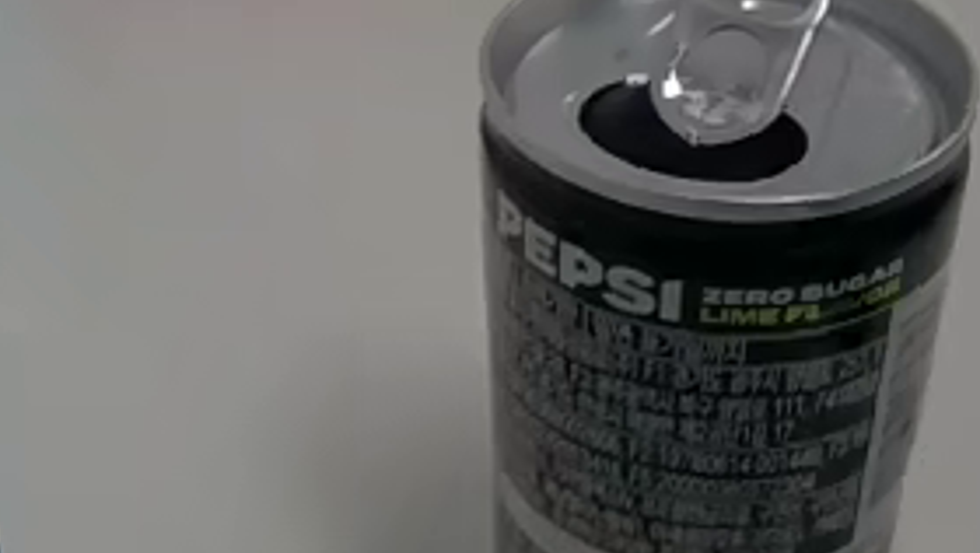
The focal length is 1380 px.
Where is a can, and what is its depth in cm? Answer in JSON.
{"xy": [719, 393], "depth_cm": 13.8}
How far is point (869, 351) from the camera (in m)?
0.138
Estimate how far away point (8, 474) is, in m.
0.235
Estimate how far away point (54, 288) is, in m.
0.277
